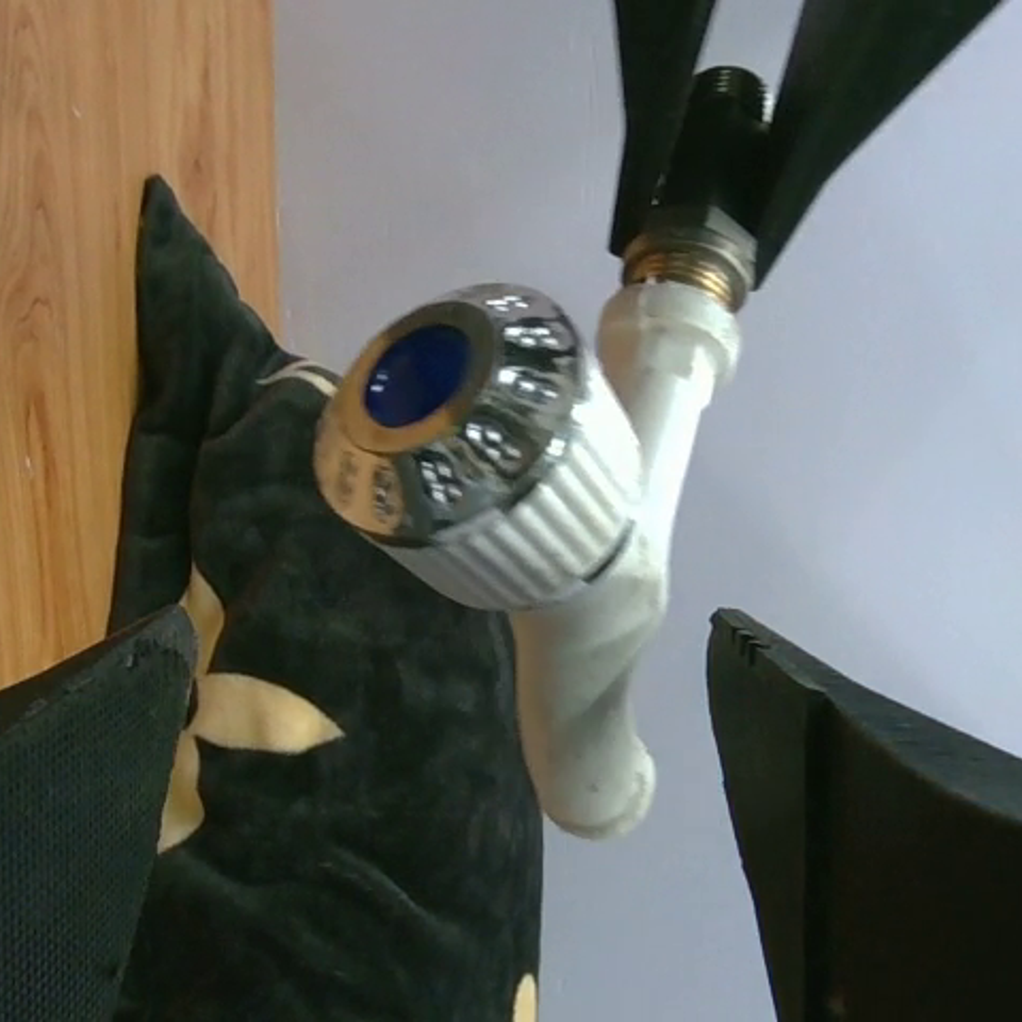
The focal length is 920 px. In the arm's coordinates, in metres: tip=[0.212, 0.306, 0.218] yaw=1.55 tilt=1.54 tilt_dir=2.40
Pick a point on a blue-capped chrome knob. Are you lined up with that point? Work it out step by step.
Blue-capped chrome knob: at (473, 446)
Spot straight below the gripper: left of the image
Gap right in the image ≈ -0.045 m (measured parallel to the ground, though from here the point appears right of the landing spot)
Gap up in the image ≈ 0.027 m
Image right, in the arm's axes = (cos(yaw), sin(yaw)) = (cos(1.55), sin(1.55)) = (0.021, 1.000)
Image up, in the arm's axes = (-sin(yaw), cos(yaw)) = (-1.000, 0.021)
Move = gap right · image right + gap up · image up = -0.045 · (0.021, 1.000) + 0.027 · (-1.000, 0.021) = (-0.028, -0.044) m
New position = tip + move = (0.212, 0.306) + (-0.028, -0.044) = (0.184, 0.262) m
Length of the move = √((-0.028)² + (-0.044)²) = 0.052 m
Lined up (within 0.02 m)? 0.052 ≥ 0.02, so no
